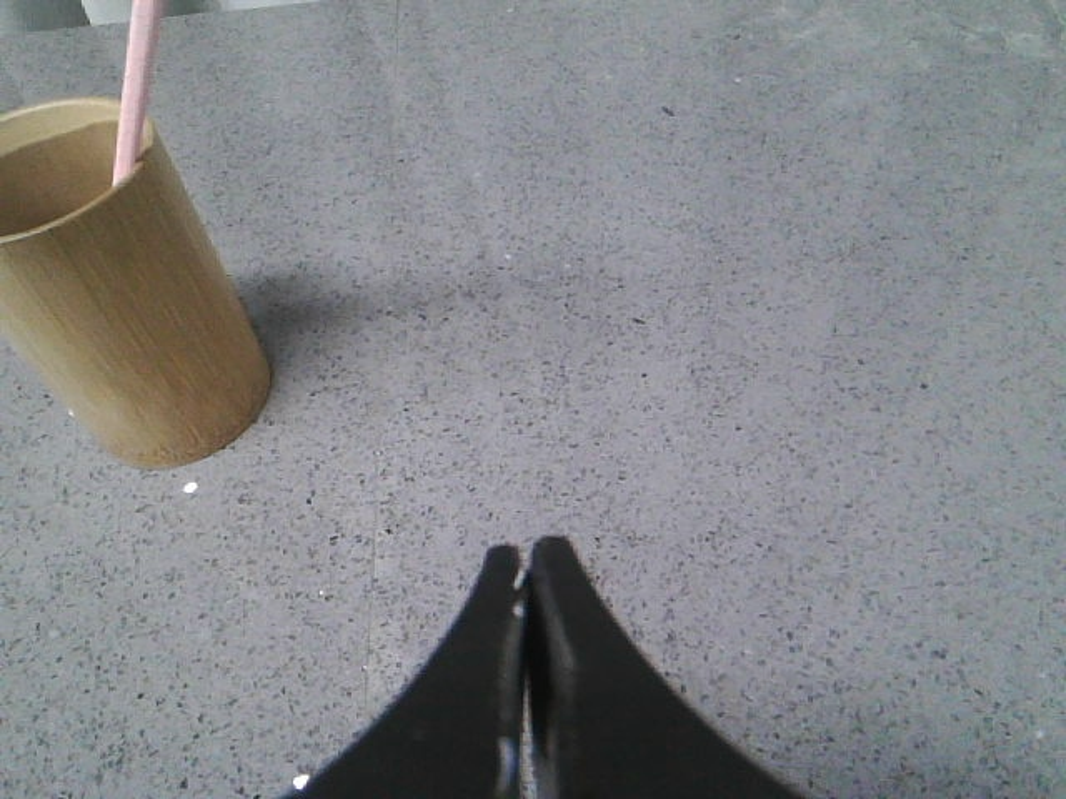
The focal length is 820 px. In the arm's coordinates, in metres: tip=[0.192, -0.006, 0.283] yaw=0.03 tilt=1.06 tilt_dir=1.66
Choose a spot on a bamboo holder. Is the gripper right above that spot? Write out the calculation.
Bamboo holder: at (120, 307)
Spot straight below the gripper: below the image
Offset right in the image ≈ -0.153 m
Offset up in the image ≈ 0.153 m
Image right, in the arm's axes = (cos(yaw), sin(yaw)) = (cos(0.03), sin(0.03)) = (1.000, 0.030)
Image up, in the arm's axes = (-sin(yaw), cos(yaw)) = (-0.030, 1.000)
Move = offset right × image right + offset up × image up = -0.153 × (1.000, 0.030) + 0.153 × (-0.030, 1.000) = (-0.158, 0.148) m
Goal = tip + move = (0.192, -0.006) + (-0.158, 0.148) = (0.034, 0.142) m
Distance to move = √((-0.158)² + 0.148²) = 0.216 m
Lined up (within 0.02 m)? 0.216 ≥ 0.02, so no
